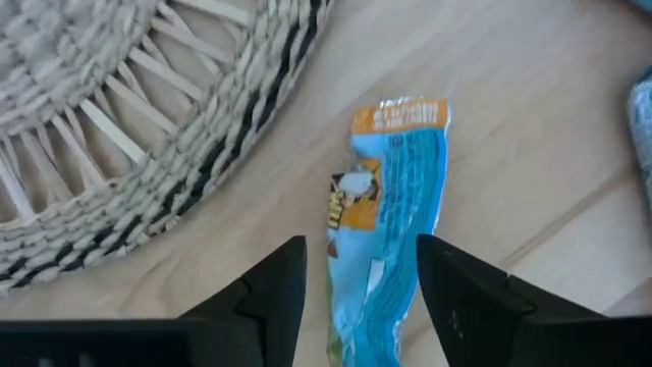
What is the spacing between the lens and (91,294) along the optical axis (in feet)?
0.485

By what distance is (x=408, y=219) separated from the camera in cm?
12.4

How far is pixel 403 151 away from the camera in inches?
4.92

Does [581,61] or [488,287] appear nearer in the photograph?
[488,287]

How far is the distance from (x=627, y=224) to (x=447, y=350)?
12.4 cm

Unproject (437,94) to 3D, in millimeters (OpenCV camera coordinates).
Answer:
(47, -40, 141)

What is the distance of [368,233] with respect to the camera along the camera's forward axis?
128 mm

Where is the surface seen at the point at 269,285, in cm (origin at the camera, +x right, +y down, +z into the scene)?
(-1.2, 2.1, 6.9)

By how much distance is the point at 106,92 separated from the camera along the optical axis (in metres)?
0.134

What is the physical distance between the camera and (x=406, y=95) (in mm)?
141

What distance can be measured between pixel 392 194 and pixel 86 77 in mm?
133

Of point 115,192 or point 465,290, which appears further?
point 115,192

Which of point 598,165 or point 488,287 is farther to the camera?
point 598,165

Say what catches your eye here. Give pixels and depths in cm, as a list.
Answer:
- blue bar (390, 204): 12.6 cm

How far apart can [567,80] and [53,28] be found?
21.5cm

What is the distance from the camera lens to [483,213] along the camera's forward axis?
0.146 m

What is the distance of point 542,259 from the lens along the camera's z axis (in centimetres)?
14.8

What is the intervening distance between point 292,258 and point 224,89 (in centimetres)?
8.2
